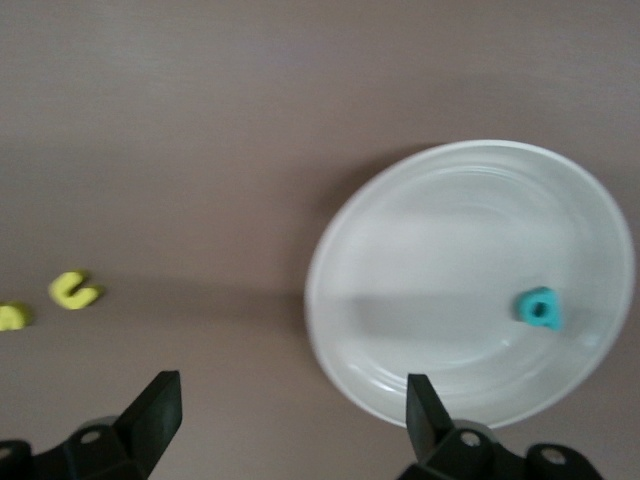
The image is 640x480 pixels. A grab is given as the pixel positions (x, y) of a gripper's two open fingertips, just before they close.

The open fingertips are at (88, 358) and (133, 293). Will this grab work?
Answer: No

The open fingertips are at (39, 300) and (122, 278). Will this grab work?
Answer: Yes

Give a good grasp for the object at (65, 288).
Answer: [[57, 307], [100, 270]]

